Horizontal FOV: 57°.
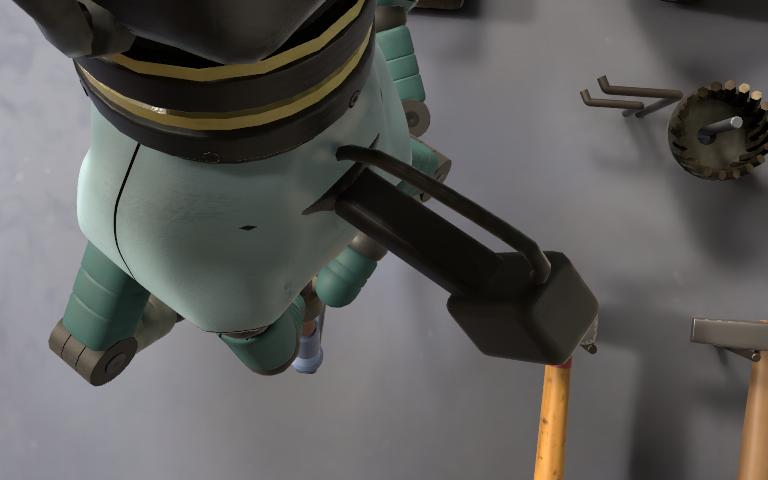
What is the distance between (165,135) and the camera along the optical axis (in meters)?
0.127

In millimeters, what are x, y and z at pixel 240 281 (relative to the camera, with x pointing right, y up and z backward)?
(-32, -9, -158)

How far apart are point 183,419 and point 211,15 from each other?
20.95 inches

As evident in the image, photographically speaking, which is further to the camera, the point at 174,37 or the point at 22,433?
the point at 22,433

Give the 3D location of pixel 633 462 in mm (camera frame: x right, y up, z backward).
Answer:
(197, -175, -560)

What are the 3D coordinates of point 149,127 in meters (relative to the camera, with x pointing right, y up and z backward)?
(-0.042, 0.020, -0.127)

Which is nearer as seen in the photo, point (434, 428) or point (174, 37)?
point (174, 37)

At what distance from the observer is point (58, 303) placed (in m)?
0.579

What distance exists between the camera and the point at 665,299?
55.5 cm

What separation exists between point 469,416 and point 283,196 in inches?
17.89

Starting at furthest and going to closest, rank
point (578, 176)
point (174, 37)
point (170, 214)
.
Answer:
point (578, 176) → point (170, 214) → point (174, 37)

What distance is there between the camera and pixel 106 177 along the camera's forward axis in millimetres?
147

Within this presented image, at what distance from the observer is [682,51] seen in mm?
548

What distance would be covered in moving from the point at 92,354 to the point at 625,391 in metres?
0.458

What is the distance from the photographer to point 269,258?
0.158m

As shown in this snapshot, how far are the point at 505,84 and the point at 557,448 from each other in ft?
0.899

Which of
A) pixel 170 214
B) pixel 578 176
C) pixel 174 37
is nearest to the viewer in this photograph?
pixel 174 37

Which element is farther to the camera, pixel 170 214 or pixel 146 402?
pixel 146 402

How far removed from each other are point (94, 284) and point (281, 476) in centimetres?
42.2

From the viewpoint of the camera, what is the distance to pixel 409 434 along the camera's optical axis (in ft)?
1.863

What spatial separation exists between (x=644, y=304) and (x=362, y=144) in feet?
1.494

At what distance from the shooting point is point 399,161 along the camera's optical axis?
0.140 meters

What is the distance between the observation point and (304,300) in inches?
11.80
